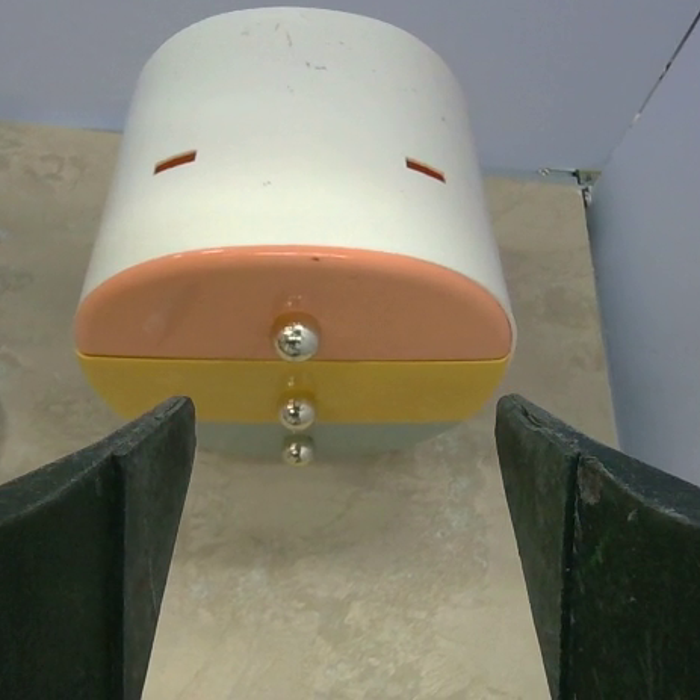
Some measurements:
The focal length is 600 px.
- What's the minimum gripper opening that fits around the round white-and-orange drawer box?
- 19 cm
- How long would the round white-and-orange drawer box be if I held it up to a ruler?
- 28 cm
